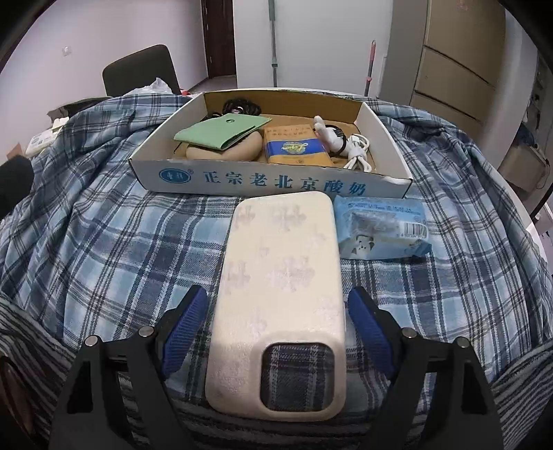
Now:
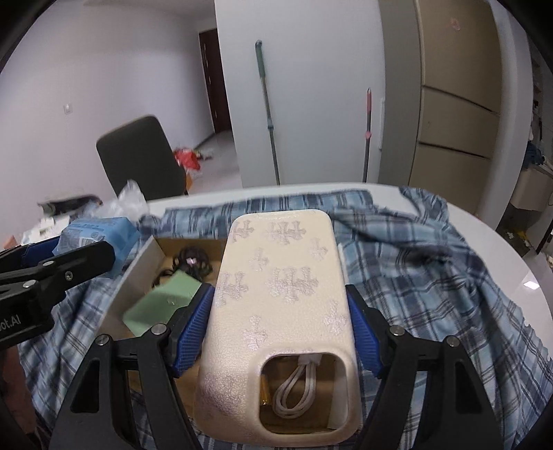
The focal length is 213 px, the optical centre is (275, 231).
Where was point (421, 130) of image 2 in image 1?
[418, 82]
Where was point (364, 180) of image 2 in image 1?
hidden
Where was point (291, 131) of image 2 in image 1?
[294, 70]
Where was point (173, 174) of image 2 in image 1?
hidden
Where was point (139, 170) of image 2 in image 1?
hidden
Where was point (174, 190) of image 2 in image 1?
hidden
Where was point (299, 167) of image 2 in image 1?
hidden
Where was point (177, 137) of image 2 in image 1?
hidden
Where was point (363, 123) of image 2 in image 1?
[363, 72]
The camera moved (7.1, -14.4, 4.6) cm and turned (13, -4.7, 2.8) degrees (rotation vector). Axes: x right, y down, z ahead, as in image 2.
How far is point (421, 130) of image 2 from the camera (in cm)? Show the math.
In image 1: (418, 82)
Lens distortion: too large to triangulate
Estimated depth ≈ 64.7 cm
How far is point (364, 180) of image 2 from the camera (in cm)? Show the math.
In image 1: hidden, so can't triangulate
Estimated depth ≈ 102.1 cm
